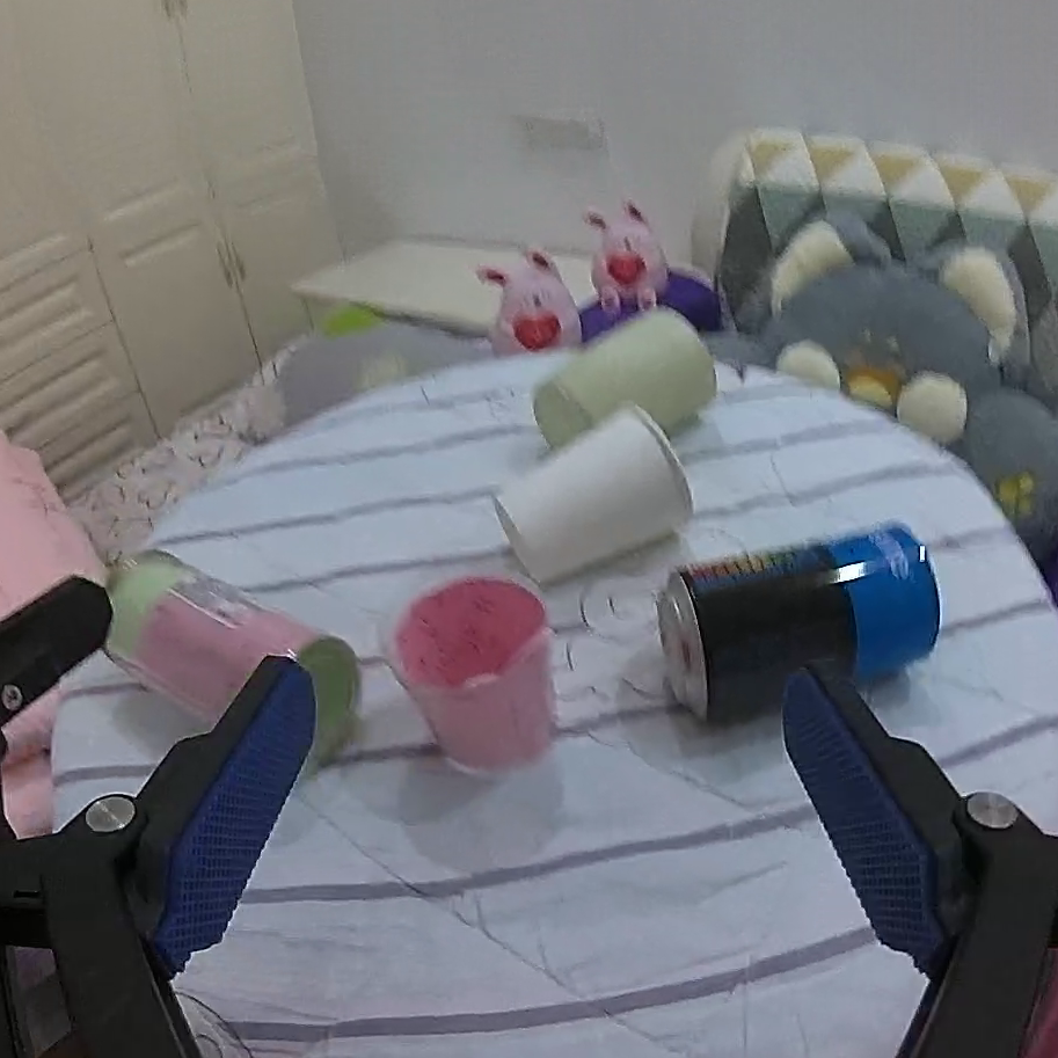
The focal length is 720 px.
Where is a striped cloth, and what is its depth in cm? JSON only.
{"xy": [606, 967], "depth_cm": 20.3}
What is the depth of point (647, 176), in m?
1.371
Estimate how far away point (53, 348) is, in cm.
153.9
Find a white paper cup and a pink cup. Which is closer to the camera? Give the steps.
White paper cup: at (613, 490), depth ≈ 35.4 cm
Pink cup: at (472, 648), depth ≈ 28.0 cm
Comparison: 28.0 < 35.4
Closer to the camera: pink cup
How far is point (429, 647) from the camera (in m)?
0.277
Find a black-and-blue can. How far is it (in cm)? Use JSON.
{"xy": [851, 606], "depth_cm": 26.2}
